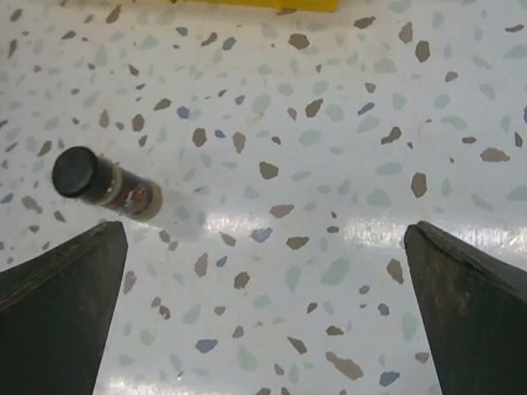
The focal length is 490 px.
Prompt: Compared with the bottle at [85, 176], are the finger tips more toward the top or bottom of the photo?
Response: bottom

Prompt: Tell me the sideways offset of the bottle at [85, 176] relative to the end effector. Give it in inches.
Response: left: 5.2

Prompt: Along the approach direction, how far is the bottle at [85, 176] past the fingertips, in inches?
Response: 5.8

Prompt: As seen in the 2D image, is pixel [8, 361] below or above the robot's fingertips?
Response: below

